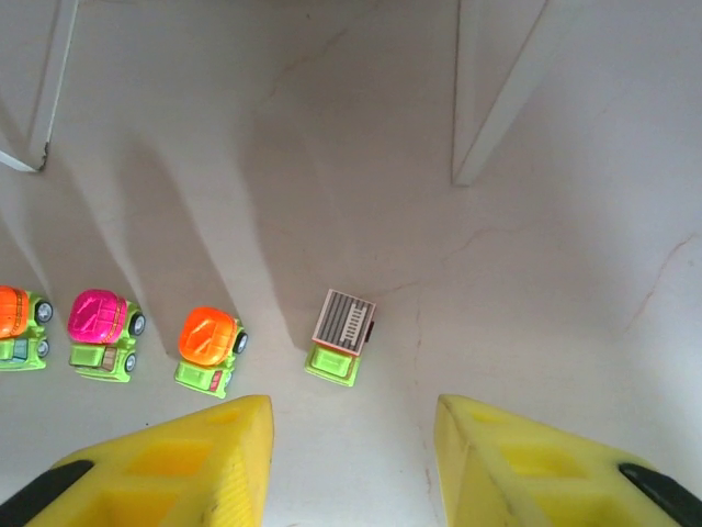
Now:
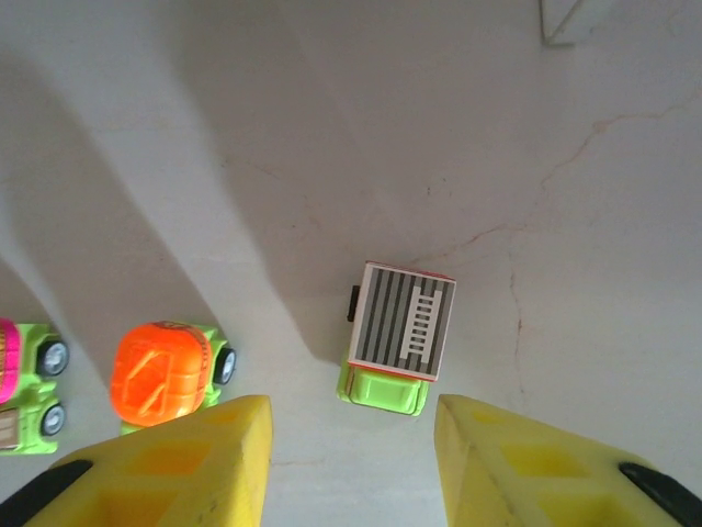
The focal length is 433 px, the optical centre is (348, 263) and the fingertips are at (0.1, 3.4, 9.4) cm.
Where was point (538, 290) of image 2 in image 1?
[432, 323]
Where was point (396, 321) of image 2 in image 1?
[340, 320]
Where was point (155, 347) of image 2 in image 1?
[209, 317]
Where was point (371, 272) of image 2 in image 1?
[331, 293]
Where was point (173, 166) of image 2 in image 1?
[228, 221]
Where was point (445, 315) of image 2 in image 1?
[367, 321]
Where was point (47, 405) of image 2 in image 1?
[130, 352]
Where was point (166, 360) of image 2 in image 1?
[213, 325]
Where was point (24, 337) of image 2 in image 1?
[127, 308]
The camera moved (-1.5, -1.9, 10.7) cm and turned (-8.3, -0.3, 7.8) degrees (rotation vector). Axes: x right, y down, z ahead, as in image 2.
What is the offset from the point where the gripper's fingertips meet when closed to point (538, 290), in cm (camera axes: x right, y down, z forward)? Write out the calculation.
Match in image 1: (432, 323)
Lens distortion: small
Corrected for the turn = (432, 323) rotated by (8.3, 0.3, -7.8) degrees = (437, 248)
Parallax in x = 437 − 538 = -101 px
Pixels from centre = 437 − 348 = 89 px
Depth = (focal length × move right − pixels from centre × move ahead) ÷ parallax = (433 × (-1.5) − 89 × 10.7) ÷ (-101) = (-649.5 − 952.3) ÷ (-101) = -1601.8 ÷ (-101) = 15.9 cm
Right of the camera = (x − centre x) × depth ÷ focal length = (538 − 348) × 15.9 ÷ 433 = 7.0 cm
Down from the camera = (y − centre y) × depth ÷ focal length = (290 − 263) × 15.9 ÷ 433 = 1.0 cm
Offset = (right, down, depth) − fingertips = (7.0, 1.0, 15.9) − (0.1, 3.4, 9.4) = (6.9, -2.4, 6.5) cm
Would closing now pinch that exact spot? no
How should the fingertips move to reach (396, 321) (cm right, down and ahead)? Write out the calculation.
Match in image 1: (340, 320)
Lens distortion: small
Corrected for the turn = (340, 320) rotated by (8.3, 0.3, -7.8) degrees = (346, 258)
Parallax in y = 258 − 321 = -63 px
Pixels from centre = 258 − 263 = -5 px
Depth = (focal length × move down − pixels from centre × move ahead) ÷ parallax = (433 × (-1.9) − (-5) × 10.7) ÷ (-63) = (-822.7 − (-53.5)) ÷ (-63) = -769.2 ÷ (-63) = 12.2 cm
Right of the camera = (x − centre x) × depth ÷ focal length = (396 − 348) × 12.2 ÷ 433 = 1.4 cm
Down from the camera = (y − centre y) × depth ÷ focal length = (321 − 263) × 12.2 ÷ 433 = 1.6 cm
Offset = (right, down, depth) − fingertips = (1.4, 1.6, 12.2) − (0.1, 3.4, 9.4) = (1.3, -1.8, 2.8) cm
Would closing now pinch that exact spot? no
